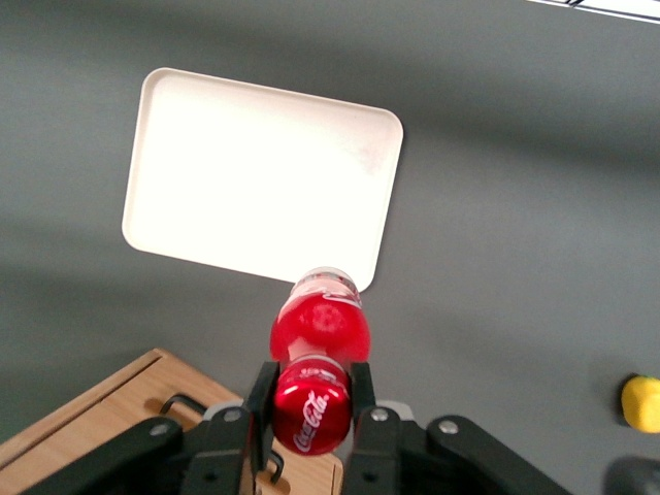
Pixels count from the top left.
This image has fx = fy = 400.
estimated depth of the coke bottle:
17.6 centimetres
